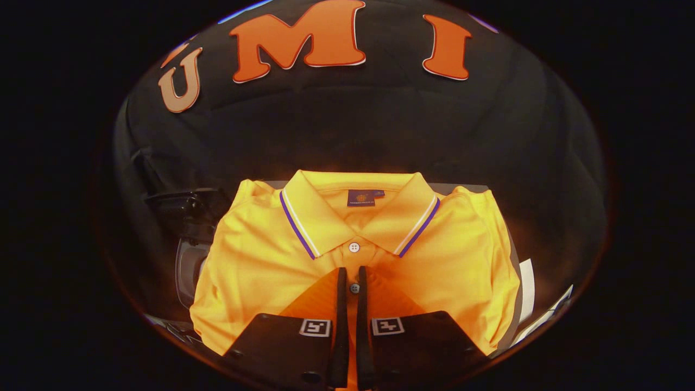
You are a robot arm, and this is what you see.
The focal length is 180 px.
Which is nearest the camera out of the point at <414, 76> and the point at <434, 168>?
The point at <414, 76>.
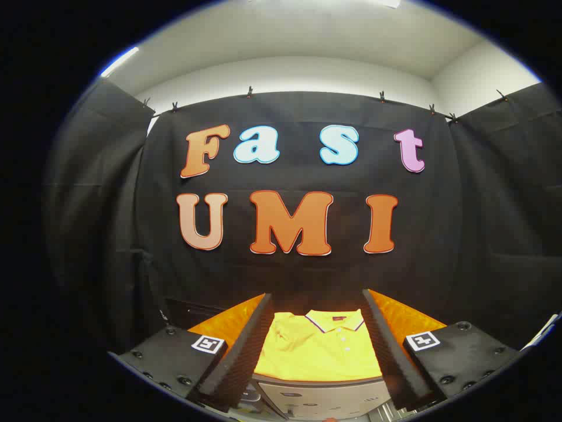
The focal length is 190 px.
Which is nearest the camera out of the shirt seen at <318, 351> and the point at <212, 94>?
The shirt seen at <318, 351>.
